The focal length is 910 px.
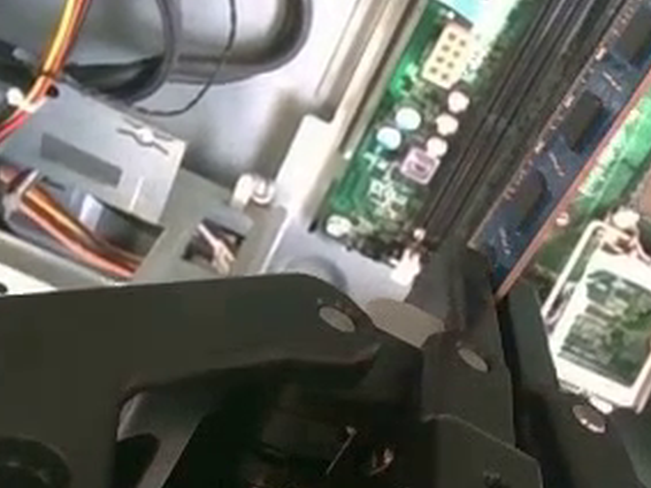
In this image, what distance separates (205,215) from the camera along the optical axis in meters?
0.337

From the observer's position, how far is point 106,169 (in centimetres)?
31.0

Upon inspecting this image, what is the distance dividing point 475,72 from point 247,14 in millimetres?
86

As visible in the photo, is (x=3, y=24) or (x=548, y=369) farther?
(x=3, y=24)

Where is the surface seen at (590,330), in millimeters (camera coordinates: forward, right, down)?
(359, 107, 35)

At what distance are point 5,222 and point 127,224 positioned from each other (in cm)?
5.8

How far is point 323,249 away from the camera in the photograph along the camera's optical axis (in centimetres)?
37.1

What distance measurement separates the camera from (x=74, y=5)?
0.282 m

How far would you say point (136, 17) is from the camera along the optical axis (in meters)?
0.341

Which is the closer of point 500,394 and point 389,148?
point 500,394

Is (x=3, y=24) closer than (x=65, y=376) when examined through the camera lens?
No

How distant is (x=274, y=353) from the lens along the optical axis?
9.8 cm

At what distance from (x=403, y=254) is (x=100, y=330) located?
260mm

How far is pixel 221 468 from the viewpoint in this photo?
0.348 feet

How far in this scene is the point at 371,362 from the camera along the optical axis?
4.30 inches

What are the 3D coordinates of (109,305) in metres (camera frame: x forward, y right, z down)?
(0.094, -0.021, 0.006)

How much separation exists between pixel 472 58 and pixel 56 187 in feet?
0.511
